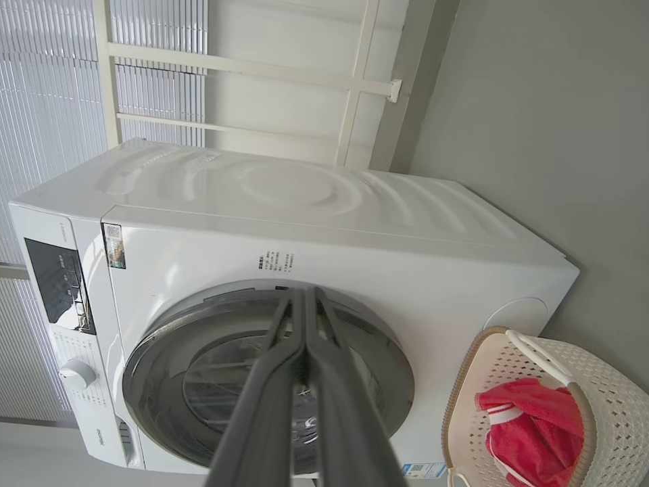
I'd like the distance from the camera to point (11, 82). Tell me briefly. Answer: From the viewpoint of this photo, point (11, 82) is 44.8 inches away.
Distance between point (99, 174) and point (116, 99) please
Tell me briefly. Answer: Taking depth into account, point (99, 174) and point (116, 99) are 32.2 inches apart.
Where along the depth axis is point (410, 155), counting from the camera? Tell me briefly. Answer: Point (410, 155) appears at a camera distance of 47.9 inches.
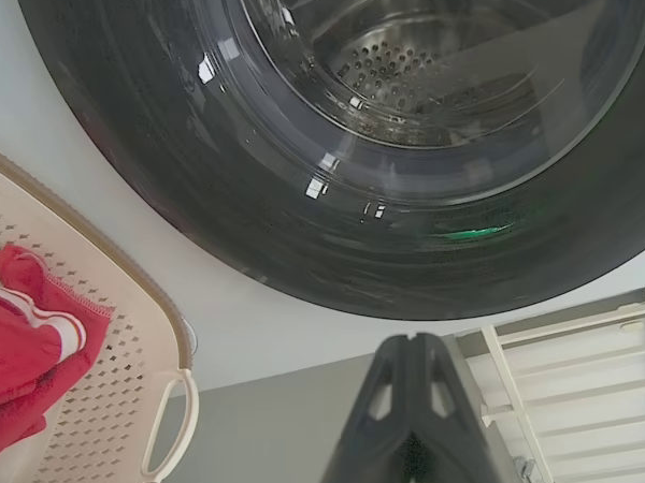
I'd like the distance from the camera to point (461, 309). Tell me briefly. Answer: From the viewpoint of this photo, point (461, 309) is 17.2 inches away.
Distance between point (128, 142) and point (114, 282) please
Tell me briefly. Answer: Taking depth into account, point (128, 142) and point (114, 282) are 5.9 inches apart.
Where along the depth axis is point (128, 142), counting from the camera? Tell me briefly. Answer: Point (128, 142) appears at a camera distance of 16.1 inches.
